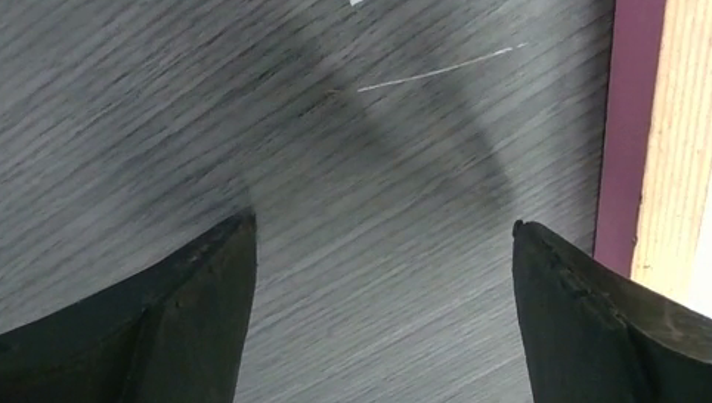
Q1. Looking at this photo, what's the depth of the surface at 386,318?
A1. roughly 17.3 cm

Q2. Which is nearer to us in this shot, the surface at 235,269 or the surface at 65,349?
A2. the surface at 65,349

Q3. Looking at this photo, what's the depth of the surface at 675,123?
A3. roughly 12.1 cm

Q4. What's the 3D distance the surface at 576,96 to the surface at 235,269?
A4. roughly 8.3 cm

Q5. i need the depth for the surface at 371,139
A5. roughly 14.2 cm

